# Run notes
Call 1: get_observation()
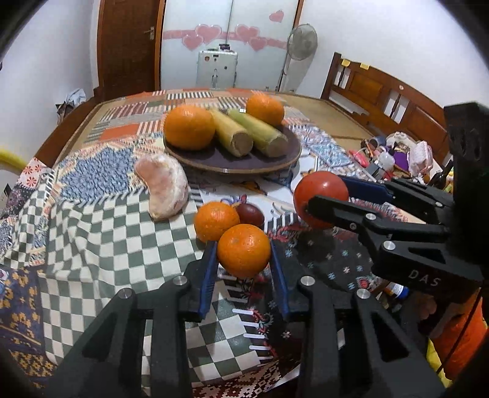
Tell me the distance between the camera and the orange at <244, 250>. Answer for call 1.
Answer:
roughly 4.0 inches
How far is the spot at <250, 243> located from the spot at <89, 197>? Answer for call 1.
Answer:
roughly 8.0 inches
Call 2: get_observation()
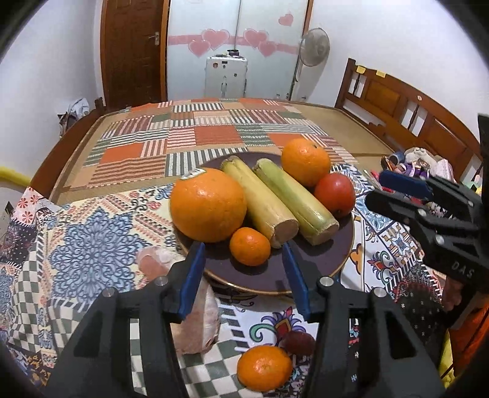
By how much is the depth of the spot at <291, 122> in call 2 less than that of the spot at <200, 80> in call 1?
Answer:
21.9 inches
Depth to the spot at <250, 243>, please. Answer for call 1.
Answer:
roughly 4.1 inches
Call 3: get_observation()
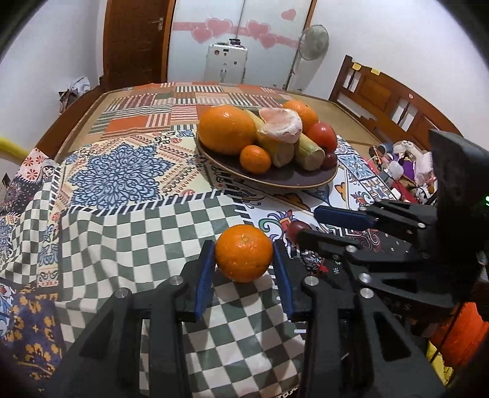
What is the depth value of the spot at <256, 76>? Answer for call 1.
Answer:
roughly 75.3 inches
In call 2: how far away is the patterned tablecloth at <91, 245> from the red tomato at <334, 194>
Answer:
roughly 10.6 inches
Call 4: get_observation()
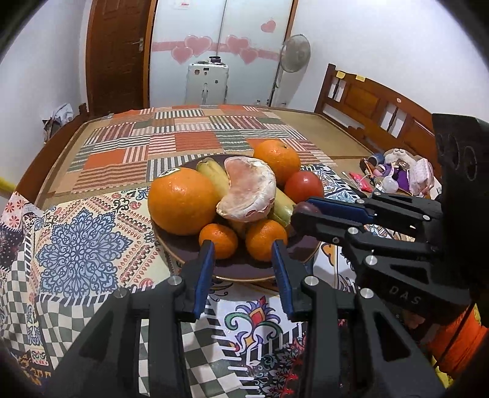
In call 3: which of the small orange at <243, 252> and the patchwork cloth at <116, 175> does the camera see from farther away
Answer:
the patchwork cloth
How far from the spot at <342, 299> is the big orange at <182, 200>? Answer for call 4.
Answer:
roughly 5.1 inches
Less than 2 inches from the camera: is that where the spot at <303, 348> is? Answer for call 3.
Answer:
nope
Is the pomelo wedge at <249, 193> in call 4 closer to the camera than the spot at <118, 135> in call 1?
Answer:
yep
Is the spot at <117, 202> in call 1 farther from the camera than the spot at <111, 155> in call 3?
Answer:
nope
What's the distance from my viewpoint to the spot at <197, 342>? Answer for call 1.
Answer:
roughly 3.7 inches
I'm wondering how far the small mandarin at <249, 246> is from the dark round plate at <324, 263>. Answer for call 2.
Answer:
roughly 2.9 inches
